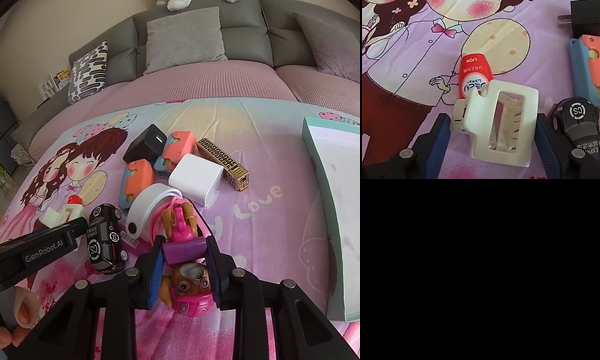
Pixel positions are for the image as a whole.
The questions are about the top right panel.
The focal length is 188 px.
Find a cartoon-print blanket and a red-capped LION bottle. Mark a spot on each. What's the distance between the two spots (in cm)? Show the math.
Cartoon-print blanket: at (399, 43), depth ~ 17.6 cm
Red-capped LION bottle: at (474, 78), depth ~ 13.9 cm
Gap in the image plane ~ 8.8 cm
Depth gap = 17.6 - 13.9 = 3.7 cm
Distance = sqrt(gap in the image plane**2 + depth gap**2) = sqrt(8.8**2 + 3.7**2) = 9.5 cm
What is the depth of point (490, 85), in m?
0.117
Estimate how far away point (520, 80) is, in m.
0.159
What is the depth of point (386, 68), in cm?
16.0
